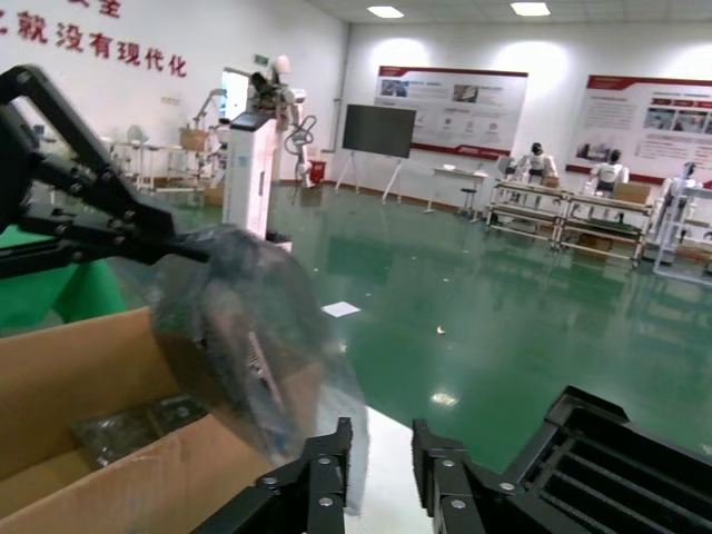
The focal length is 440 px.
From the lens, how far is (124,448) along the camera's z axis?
494 millimetres

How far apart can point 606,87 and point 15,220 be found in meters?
6.906

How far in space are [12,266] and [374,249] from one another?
14.103 ft

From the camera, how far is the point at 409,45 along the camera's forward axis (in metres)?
6.787

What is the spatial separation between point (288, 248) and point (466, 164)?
4069 mm

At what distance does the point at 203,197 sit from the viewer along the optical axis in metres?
5.448

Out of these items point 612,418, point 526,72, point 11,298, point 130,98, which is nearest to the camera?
point 612,418

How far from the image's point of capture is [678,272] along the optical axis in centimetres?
507.5

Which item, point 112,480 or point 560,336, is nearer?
point 112,480

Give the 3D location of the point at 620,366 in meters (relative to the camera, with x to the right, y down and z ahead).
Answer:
(1.621, 0.599, 2.676)

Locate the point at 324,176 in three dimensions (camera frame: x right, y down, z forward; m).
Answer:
(-0.570, -1.565, 7.307)

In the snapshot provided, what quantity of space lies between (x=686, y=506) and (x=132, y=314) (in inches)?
24.31

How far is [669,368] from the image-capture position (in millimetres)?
2733

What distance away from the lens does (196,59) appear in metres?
5.841

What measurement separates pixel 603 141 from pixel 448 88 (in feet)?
7.553

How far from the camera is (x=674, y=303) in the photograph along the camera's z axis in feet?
13.507

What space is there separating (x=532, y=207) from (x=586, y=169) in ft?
3.097

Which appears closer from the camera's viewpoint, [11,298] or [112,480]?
[112,480]

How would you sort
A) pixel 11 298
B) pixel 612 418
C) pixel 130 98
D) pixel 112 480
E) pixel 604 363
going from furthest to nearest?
1. pixel 130 98
2. pixel 604 363
3. pixel 11 298
4. pixel 612 418
5. pixel 112 480

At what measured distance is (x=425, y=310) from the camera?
3.124 meters

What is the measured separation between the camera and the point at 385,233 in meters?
5.284

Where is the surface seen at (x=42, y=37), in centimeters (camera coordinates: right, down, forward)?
(-328.9, -242.6, 449.7)

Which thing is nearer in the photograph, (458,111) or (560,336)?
(560,336)
